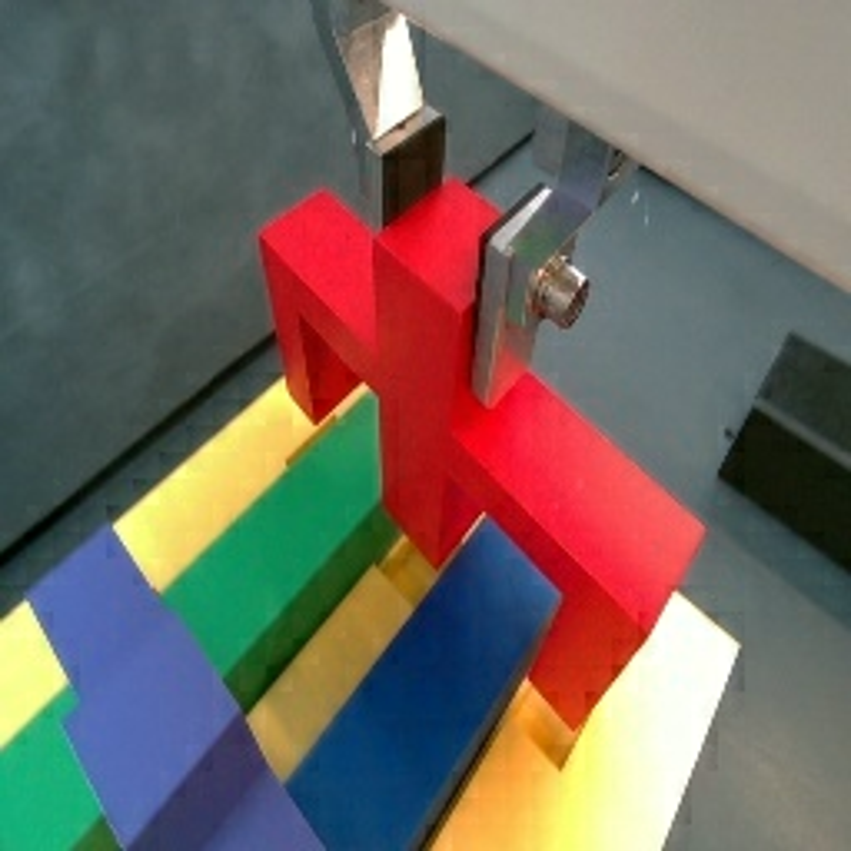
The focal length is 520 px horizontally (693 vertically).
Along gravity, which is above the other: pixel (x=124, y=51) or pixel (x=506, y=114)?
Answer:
Pixel (x=124, y=51) is higher.
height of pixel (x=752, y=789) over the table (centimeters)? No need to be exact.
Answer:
Its height is 0 cm.
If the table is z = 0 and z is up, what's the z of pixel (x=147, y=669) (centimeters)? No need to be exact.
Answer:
It's 13 cm up.
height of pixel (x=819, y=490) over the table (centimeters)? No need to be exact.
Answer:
It's 3 cm up.
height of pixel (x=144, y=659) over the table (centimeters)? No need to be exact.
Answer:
Its height is 13 cm.
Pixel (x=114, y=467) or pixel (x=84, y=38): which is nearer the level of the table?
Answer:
It's pixel (x=114, y=467).
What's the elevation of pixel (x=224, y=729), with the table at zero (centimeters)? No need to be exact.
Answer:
Its height is 13 cm.
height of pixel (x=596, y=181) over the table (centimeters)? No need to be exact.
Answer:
It's 20 cm up.
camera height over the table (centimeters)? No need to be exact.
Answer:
The camera is at 25 cm.
